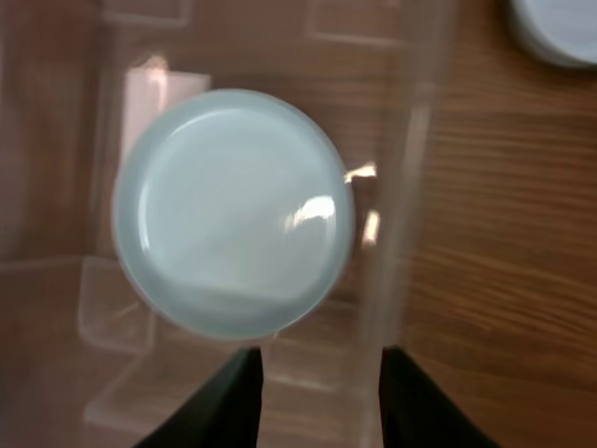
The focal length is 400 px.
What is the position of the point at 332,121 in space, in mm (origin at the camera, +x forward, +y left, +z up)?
(316, -27, 81)

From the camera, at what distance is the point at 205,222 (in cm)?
32.5

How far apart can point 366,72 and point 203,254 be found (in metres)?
0.192

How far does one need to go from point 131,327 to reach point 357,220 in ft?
0.720

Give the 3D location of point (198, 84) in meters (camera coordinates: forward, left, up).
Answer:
(0.333, 0.082, 0.115)

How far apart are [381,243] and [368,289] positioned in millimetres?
38

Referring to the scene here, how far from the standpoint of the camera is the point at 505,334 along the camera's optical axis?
30.3 centimetres

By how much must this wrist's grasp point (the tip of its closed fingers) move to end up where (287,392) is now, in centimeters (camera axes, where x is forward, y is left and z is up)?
(24.3, 1.2, -10.6)

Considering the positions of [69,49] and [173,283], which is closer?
[173,283]

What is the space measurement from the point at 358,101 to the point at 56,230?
0.943 feet

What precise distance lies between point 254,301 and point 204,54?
8.06 inches

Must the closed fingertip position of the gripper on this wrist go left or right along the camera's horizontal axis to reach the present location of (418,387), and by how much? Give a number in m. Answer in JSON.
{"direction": "right", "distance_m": 0.018}

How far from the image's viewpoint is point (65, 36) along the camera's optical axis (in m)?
0.354

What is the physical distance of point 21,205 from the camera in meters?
0.372

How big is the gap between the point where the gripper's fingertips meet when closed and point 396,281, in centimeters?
23.3

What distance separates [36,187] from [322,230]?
263 mm

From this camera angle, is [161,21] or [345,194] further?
[161,21]

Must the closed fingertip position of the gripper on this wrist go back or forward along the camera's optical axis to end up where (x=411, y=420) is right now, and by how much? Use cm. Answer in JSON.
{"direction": "back", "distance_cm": 3.0}

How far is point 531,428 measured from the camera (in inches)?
11.99

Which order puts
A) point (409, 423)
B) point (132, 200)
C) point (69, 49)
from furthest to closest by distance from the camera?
point (69, 49) → point (132, 200) → point (409, 423)

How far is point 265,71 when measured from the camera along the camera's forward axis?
1.059 ft

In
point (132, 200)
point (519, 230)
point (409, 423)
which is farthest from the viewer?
point (132, 200)

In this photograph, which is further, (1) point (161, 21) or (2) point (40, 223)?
(2) point (40, 223)

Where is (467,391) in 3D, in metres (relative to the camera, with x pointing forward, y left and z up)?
(0.312, -0.133, -0.132)

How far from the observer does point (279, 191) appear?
311 millimetres

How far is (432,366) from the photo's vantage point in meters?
0.315

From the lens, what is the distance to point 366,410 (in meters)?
0.327
